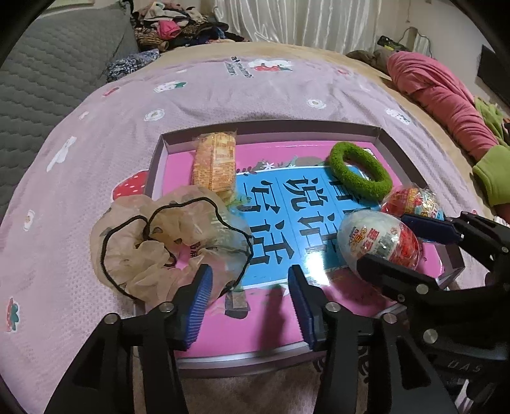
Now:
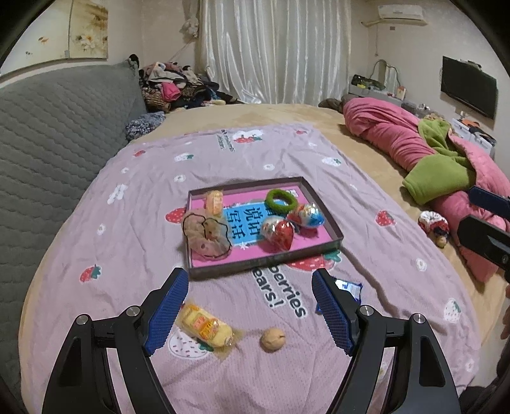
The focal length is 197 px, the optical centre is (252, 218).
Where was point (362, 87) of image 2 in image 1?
[390, 49]
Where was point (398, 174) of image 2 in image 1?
[461, 154]
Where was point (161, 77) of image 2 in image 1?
[158, 16]
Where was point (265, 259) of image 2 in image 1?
hidden
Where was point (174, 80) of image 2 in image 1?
[174, 18]
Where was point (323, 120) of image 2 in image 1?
[360, 68]
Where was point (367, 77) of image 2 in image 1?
[395, 41]
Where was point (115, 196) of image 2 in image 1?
[58, 157]
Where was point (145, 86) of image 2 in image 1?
[139, 26]
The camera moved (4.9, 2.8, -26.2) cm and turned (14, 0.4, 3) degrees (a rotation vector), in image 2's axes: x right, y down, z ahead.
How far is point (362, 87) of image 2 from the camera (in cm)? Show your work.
Same point in image 1: (390, 49)
Lens distortion: too large to triangulate
Estimated depth ≈ 208.9 cm
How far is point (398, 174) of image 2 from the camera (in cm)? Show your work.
Same point in image 1: (461, 154)
Lens distortion: too large to triangulate
Estimated depth ≈ 62.2 cm
